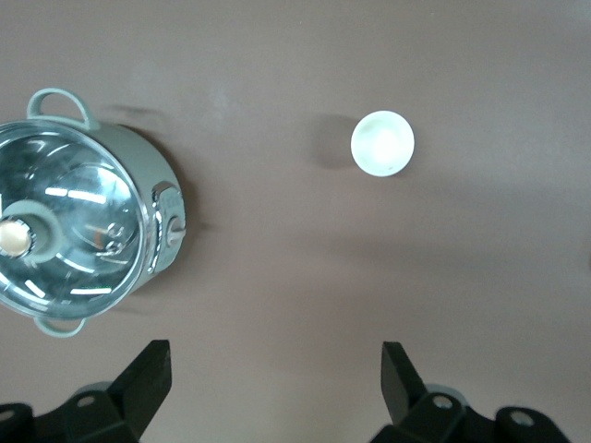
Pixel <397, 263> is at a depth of 55.2 centimeters.
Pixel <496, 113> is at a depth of 49.9 centimeters.
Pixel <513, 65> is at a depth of 48.5 centimeters.
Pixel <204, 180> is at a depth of 53.4 centimeters.
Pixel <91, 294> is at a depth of 48.0 centimeters.
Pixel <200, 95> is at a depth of 50.8 centimeters.
